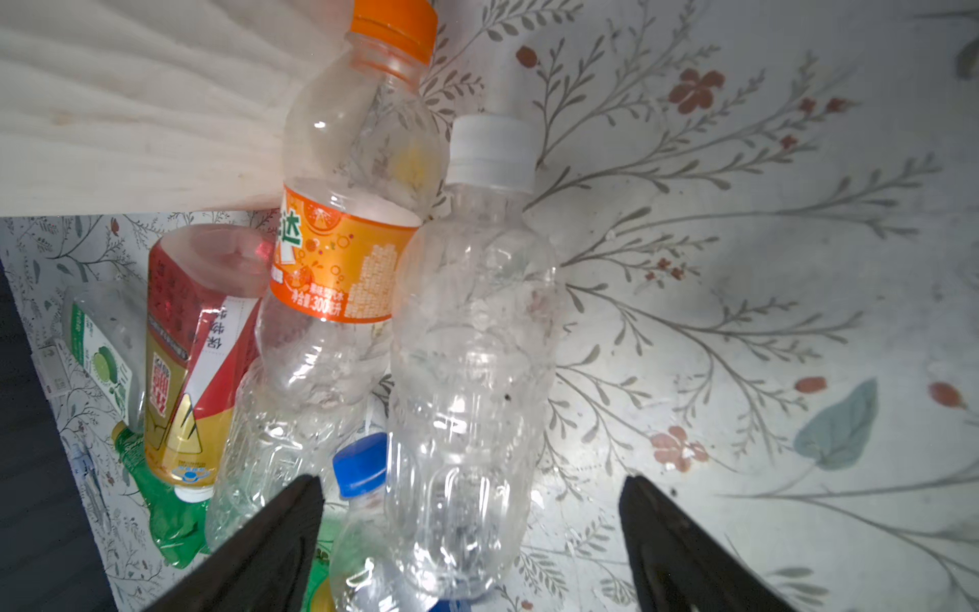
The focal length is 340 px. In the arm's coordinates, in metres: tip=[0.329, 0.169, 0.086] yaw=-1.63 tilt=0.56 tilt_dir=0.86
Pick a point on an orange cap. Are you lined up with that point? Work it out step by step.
Orange cap: at (399, 22)
Spot straight below the gripper: (499, 449)
Offset right in the picture ≈ -0.040 m
Offset up in the picture ≈ 0.135 m
Picture right, in the arm's axes = (cos(yaw), sin(yaw)) = (cos(-1.63), sin(-1.63)) = (-0.059, -0.998)
Picture up, in the arm's axes = (-sin(yaw), cos(yaw)) = (0.998, -0.059)
Move = offset right × picture right + offset up × picture up = -0.040 × (-0.059, -0.998) + 0.135 × (0.998, -0.059) = (0.137, 0.032) m
Target = tip + move = (0.329, 0.169) + (0.137, 0.032) = (0.466, 0.201) m
Length of the move = √(0.137² + 0.032²) = 0.141 m
Lined up (within 0.02 m)? 0.141 ≥ 0.02, so no
